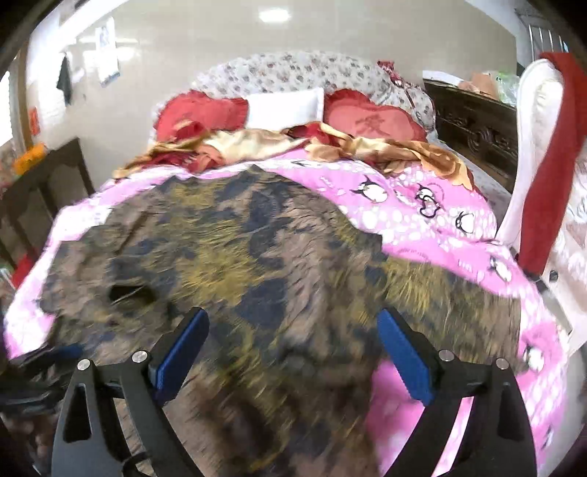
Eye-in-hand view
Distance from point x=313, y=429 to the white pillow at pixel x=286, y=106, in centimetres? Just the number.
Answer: 87.7
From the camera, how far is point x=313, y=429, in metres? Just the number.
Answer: 0.121
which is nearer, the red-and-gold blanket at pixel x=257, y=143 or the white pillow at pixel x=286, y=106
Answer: red-and-gold blanket
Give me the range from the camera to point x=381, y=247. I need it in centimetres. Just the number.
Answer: 23.4
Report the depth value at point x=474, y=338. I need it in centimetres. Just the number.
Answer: 15.5
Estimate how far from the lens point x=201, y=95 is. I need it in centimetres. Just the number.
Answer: 73.8
